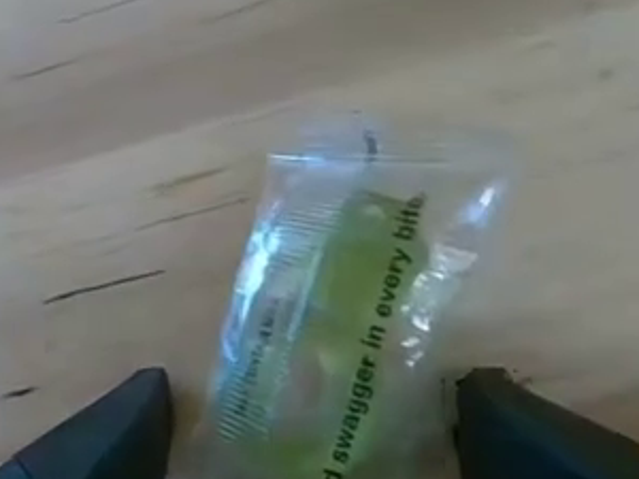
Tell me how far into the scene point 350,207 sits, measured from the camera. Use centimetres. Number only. 10.3
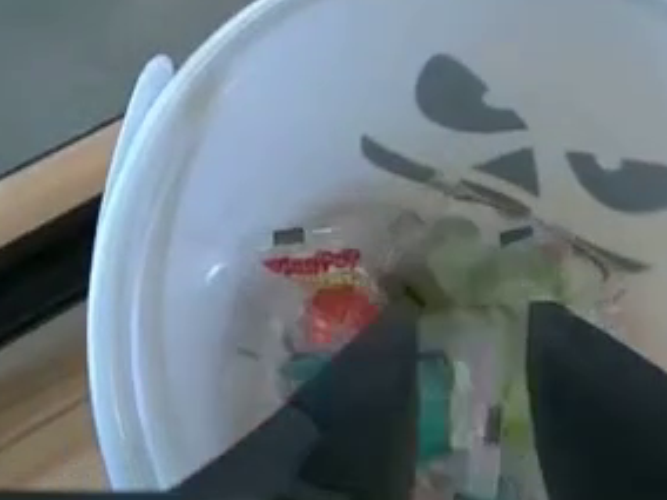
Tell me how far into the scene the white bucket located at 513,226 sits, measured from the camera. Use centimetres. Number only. 22.1
